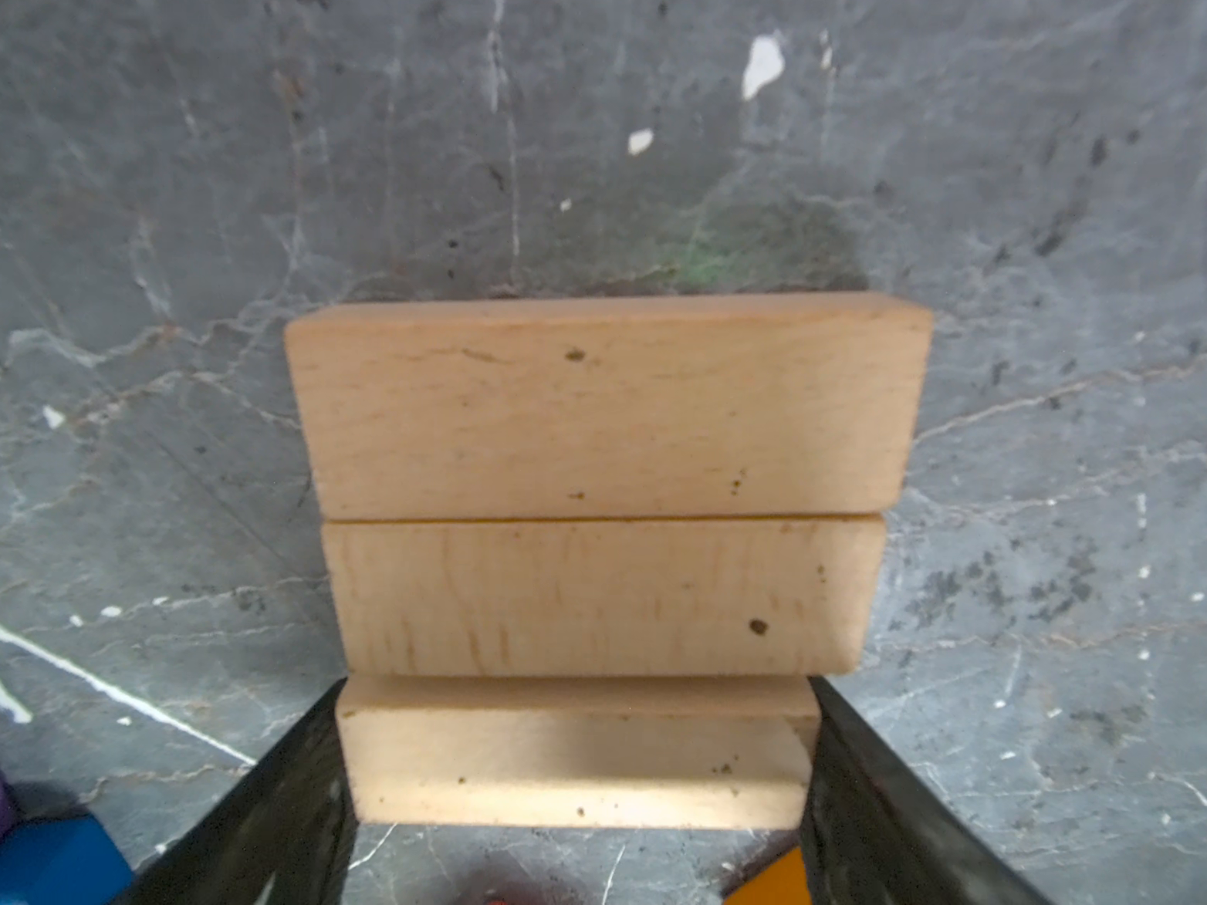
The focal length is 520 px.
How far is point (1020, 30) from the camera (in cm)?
6.2
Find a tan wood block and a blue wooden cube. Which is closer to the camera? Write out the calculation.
Tan wood block: at (738, 405), depth ≈ 6.2 cm
Blue wooden cube: at (54, 864), depth ≈ 10.2 cm
Comparison: 6.2 < 10.2
Answer: tan wood block
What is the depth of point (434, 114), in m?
0.066
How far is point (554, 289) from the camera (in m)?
0.072
